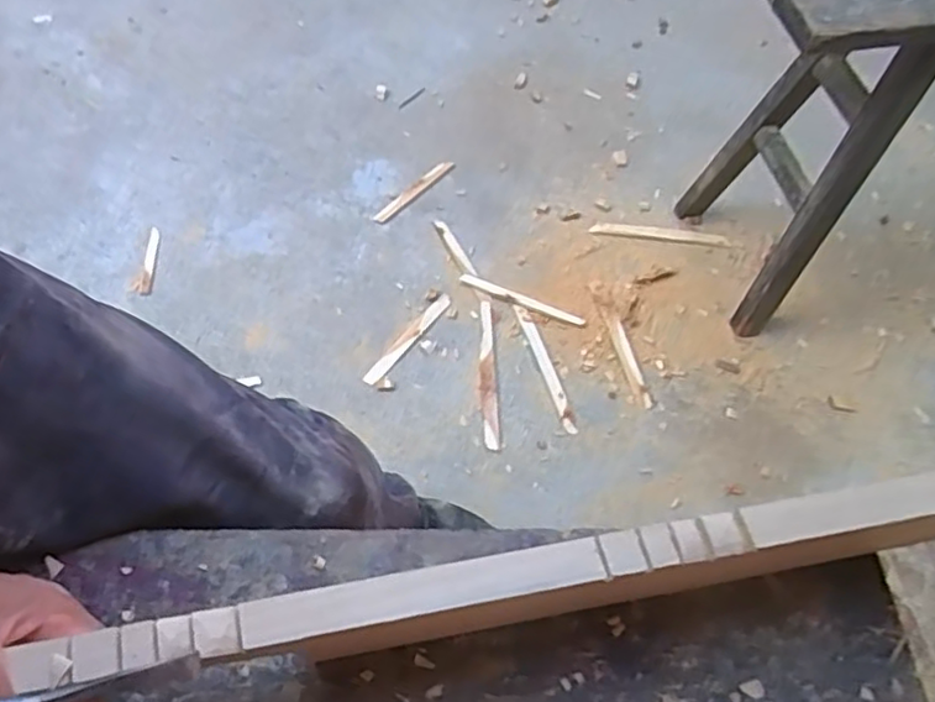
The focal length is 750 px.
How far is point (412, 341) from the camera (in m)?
1.169
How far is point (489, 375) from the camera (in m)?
1.152
